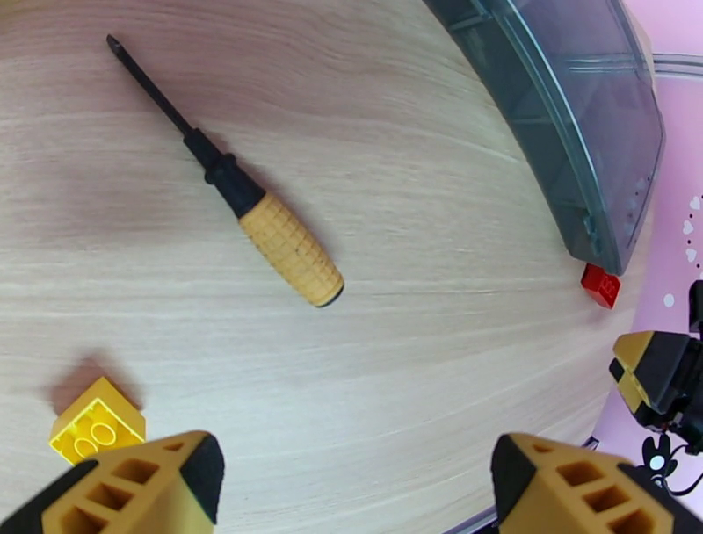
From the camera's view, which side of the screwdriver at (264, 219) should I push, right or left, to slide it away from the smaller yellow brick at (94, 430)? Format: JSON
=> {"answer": "left"}
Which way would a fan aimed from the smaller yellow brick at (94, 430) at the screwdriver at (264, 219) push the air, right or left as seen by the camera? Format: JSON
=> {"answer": "right"}
